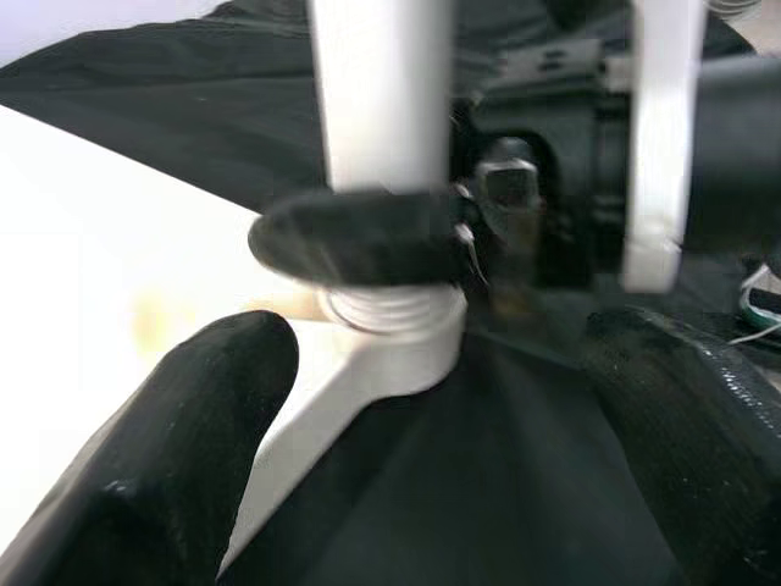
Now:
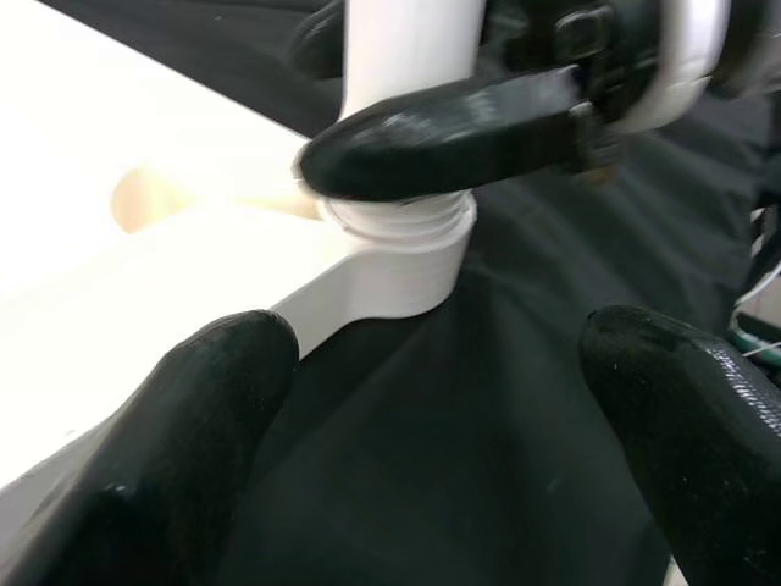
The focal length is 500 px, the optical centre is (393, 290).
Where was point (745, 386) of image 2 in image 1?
on the gripper
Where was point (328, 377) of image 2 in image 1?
[366, 461]
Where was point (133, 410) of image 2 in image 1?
on the gripper
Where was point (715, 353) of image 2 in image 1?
on the gripper
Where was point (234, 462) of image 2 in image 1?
on the gripper
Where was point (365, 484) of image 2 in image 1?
[410, 569]
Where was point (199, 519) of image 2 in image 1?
on the gripper
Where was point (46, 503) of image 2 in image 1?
on the gripper
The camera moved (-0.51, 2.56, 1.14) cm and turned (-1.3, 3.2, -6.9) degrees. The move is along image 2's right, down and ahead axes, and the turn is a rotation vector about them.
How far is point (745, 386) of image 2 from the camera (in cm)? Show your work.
Same point in image 1: it moves with the camera, so can't triangulate
Depth ≈ 6.3 cm
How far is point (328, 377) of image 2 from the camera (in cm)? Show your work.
Same point in image 1: (366, 461)
Lens distortion: small
Corrected for the turn = (366, 461) rotated by (1.3, -3.2, 6.9) degrees = (319, 443)
Disparity in y = 443 − 377 = 66 px
Pixels from centre = 443 − 290 = 153 px
Depth = (focal length × move down − pixels from centre × move ahead) / disparity = (500 × 2.56 − 153 × 1.14) / 66 = (1280 − 174.42) / 66 = 1105.58 / 66 = 16.8 cm
